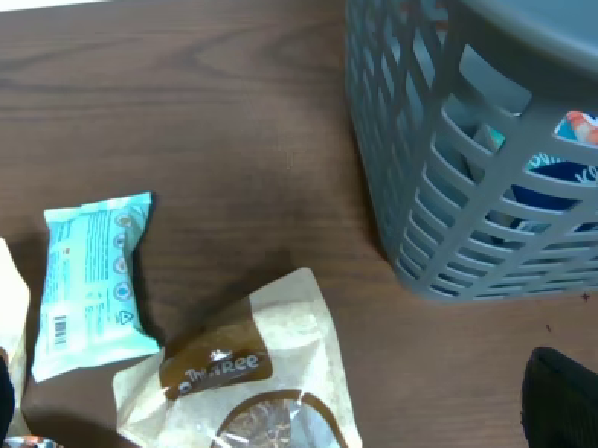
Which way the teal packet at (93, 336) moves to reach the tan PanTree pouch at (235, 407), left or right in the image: right.
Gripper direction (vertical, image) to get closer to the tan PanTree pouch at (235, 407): down.
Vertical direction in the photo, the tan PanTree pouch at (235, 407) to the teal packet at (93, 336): up.
